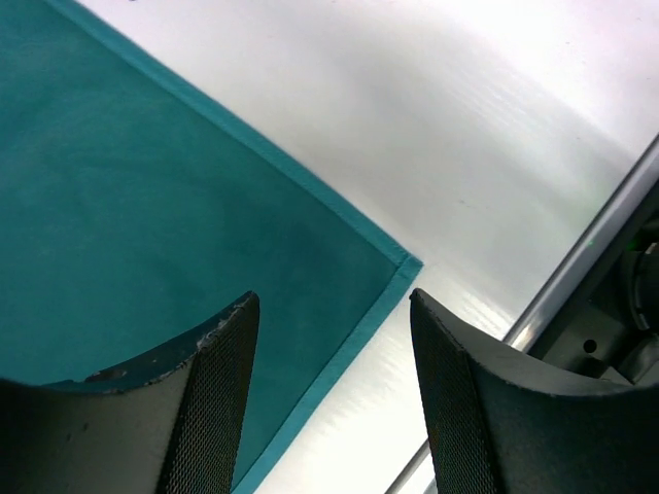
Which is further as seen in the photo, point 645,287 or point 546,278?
point 546,278

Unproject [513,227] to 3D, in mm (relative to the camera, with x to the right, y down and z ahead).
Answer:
(83, -10, 188)

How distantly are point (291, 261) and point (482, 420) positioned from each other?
0.121m

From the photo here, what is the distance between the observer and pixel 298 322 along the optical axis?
0.185 metres

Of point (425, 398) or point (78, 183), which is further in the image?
point (78, 183)

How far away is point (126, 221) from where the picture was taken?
0.585 feet

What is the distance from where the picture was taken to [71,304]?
17.9 cm

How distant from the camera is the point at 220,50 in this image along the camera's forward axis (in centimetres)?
17.9

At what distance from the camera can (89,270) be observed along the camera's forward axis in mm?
178

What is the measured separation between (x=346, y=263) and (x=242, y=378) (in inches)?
3.06

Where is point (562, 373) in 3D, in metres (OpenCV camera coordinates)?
(0.046, 0.025, 0.080)

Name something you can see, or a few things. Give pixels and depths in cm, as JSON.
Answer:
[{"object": "napkin", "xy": [153, 206], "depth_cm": 17.9}]

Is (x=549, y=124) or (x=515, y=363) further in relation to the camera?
(x=549, y=124)

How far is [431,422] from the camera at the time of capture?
11.5 cm

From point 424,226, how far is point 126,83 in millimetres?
148

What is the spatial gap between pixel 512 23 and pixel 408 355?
162mm

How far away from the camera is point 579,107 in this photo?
0.616ft

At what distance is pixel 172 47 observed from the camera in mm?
177
